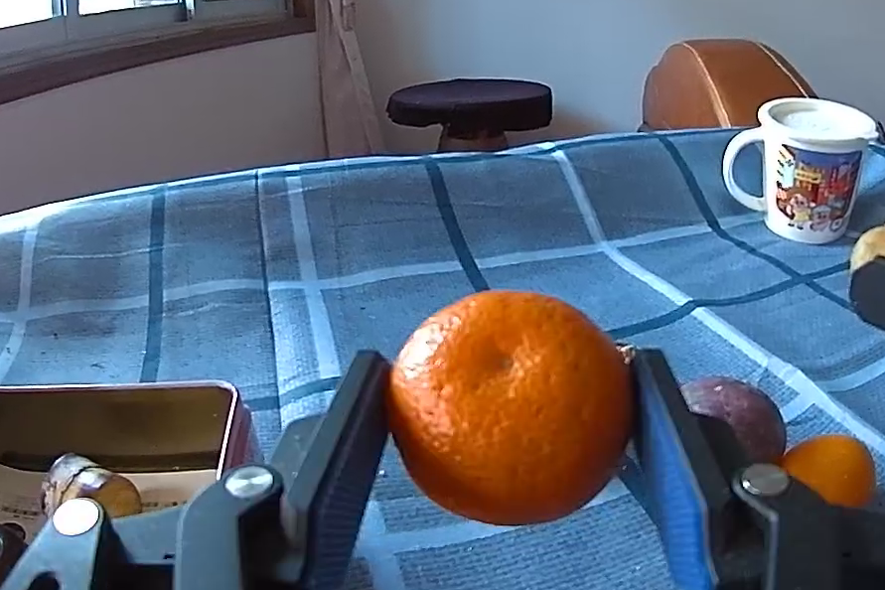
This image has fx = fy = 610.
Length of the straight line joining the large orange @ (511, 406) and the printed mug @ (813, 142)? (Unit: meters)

approximately 0.390 m

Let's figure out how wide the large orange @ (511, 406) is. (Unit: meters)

approximately 0.044 m

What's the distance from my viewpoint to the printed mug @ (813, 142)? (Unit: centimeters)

approximately 40.5 cm

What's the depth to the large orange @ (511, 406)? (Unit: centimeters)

approximately 9.8 cm

